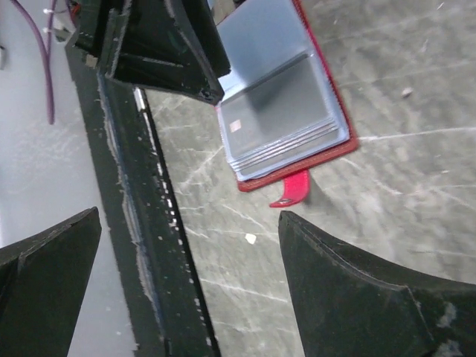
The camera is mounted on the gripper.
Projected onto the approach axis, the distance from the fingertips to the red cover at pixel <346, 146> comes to 8.5cm.
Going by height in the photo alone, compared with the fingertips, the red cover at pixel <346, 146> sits higher.
